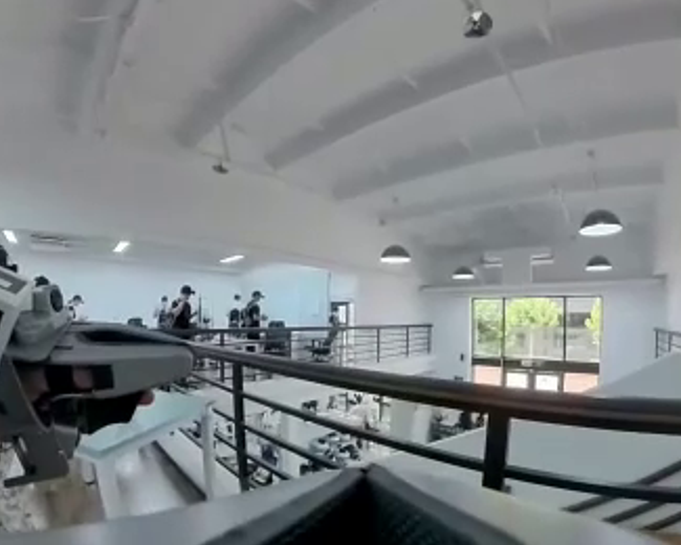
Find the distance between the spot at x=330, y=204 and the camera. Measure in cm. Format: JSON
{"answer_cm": 571.8}
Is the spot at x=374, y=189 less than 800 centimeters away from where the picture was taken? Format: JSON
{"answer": true}
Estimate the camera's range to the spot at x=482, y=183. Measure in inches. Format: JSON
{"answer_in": 198.1}
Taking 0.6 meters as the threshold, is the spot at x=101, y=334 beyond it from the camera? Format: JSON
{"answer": false}
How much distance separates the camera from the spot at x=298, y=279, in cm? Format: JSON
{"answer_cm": 578.7}
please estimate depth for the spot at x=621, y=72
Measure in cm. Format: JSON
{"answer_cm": 225.4}
